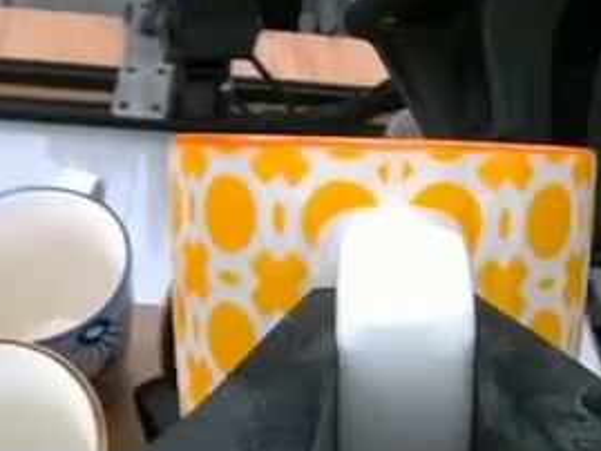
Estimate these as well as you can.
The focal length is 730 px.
(1) Could you work out the distance between the spot at pixel (213, 302) and the spot at pixel (396, 394)? I need it in inches. No need to be exact.
Solution: 2 inches
(2) Give the 3D distance separating the spot at pixel (242, 336) and the spot at pixel (506, 164). I need it in inches. No need to be exact.
Solution: 2 inches
(3) If you measured straight from the spot at pixel (354, 246) to the spot at pixel (561, 61) with a ruler, what would you get? I need it in inches. No need to be exact.
Solution: 4 inches
(4) What's the camera depth reading for the spot at pixel (242, 336)? I need it in inches. No need to be exact.
Solution: 5 inches
